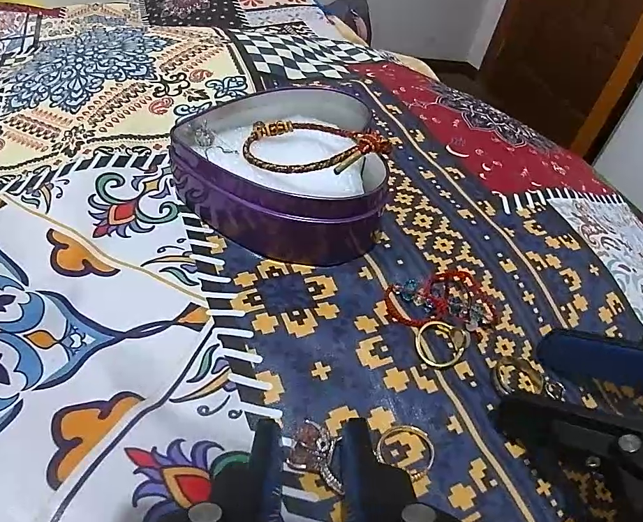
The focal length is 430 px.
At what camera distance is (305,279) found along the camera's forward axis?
171 mm

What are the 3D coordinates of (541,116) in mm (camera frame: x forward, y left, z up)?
(1663, -965, 672)

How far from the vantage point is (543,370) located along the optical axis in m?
0.153

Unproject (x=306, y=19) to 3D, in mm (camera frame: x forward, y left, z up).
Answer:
(600, 21, 383)

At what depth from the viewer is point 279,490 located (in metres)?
0.084

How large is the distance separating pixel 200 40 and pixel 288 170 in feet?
0.617

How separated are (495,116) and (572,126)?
1610 mm

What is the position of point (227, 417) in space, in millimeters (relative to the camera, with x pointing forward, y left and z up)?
(123, 29, -48)

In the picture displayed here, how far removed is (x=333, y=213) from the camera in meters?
0.159

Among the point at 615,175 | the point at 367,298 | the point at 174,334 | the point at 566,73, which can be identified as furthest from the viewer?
the point at 566,73

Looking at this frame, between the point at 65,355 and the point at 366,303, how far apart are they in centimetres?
11.2

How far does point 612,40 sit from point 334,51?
158.4 cm

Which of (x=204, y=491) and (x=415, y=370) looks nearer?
(x=204, y=491)

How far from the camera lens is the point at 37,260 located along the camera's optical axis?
14.8cm

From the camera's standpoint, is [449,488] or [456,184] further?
[456,184]

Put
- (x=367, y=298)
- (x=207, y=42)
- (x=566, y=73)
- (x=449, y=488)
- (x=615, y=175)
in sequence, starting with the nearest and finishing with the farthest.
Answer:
(x=449, y=488), (x=367, y=298), (x=207, y=42), (x=615, y=175), (x=566, y=73)

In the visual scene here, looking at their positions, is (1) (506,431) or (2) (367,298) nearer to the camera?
(1) (506,431)

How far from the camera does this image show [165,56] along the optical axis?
0.850 ft

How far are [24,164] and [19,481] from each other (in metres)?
0.177

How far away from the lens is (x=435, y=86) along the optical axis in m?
0.312

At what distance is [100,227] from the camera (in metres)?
0.173

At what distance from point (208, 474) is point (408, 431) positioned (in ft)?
0.218

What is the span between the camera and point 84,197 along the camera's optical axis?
0.180 m
